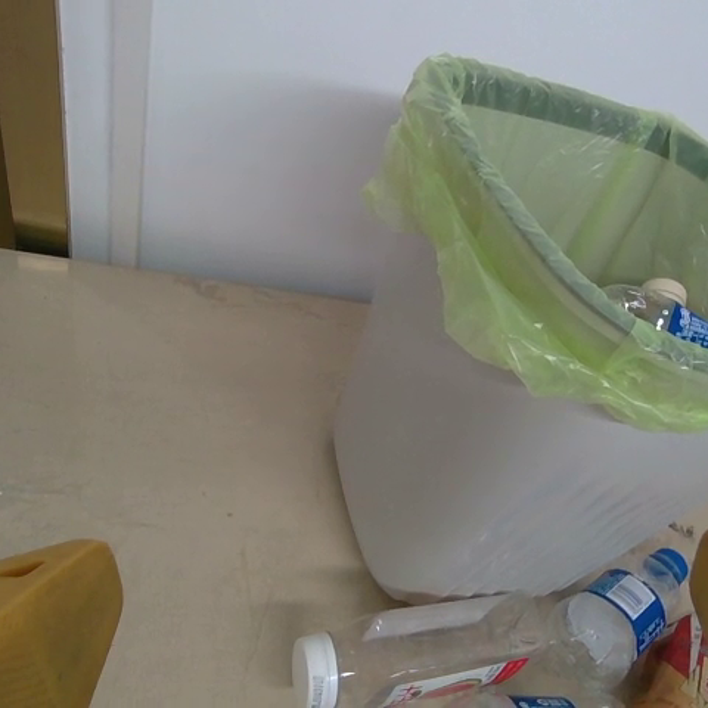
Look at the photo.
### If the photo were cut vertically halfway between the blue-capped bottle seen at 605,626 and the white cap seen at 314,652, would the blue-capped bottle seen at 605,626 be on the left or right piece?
right

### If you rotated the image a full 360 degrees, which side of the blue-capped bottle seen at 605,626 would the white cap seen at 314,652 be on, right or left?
left

